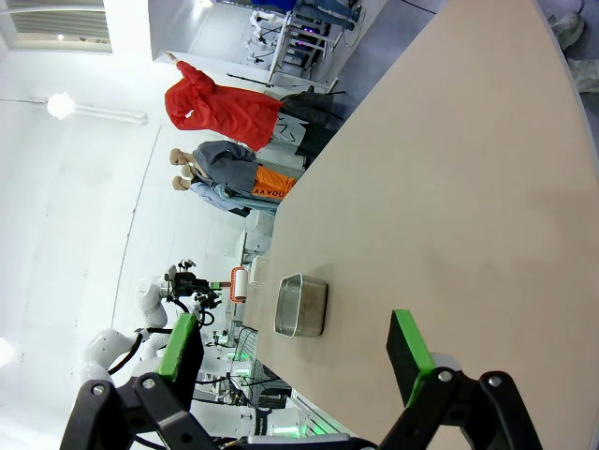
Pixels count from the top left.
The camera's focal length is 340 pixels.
how much deeper in the frame is the spot at (23, 181) than the table at (449, 187)
Measure in centimeters. Leave out the unit.
330.9
how much deeper in the frame is the spot at (379, 242) than the spot at (418, 200)
Measure in centimeters. Leave out the unit.
7.9
how much deeper in the frame is the spot at (20, 250) than the spot at (517, 27)
Measure in centimeters. Leave out the unit.
326.9
how much deeper in the frame is the spot at (233, 35) than the spot at (463, 253)
Measure in centimeters. Leave out the unit.
360.4
What's the straight distance from the spot at (418, 200) over to the table at (449, 187) (centimeters)? Leave out the unit.
6.0
Distance from the spot at (20, 250) to the spot at (23, 181) (centimeters)? Leave out the unit.
99.6
How far off is the spot at (463, 253) from the spot at (233, 35) (centimeters)? Leave out the unit.
456.6
